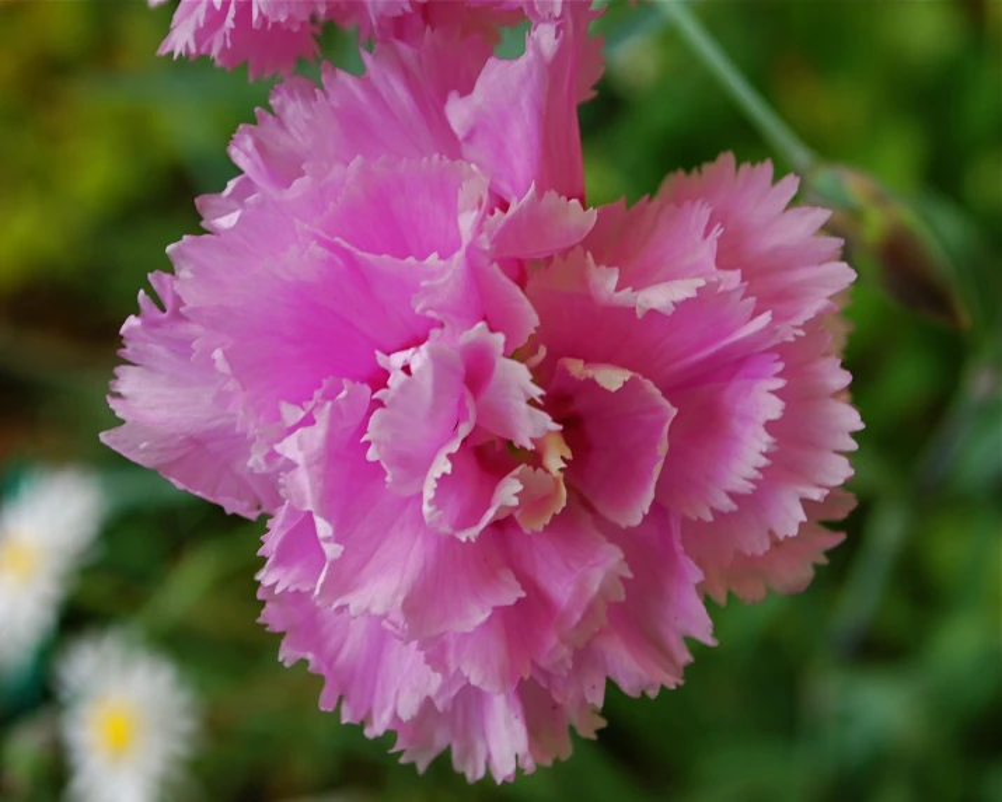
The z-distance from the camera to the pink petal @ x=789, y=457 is 10cm.
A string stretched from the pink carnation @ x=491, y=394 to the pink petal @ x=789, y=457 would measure 2cm.
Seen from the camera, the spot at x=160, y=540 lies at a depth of 23cm.
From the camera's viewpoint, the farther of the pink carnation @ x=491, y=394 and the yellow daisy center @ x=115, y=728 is the yellow daisy center.
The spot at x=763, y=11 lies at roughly 24cm from the camera.
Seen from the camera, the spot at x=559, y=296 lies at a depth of 10cm.
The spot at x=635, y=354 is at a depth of 10cm.
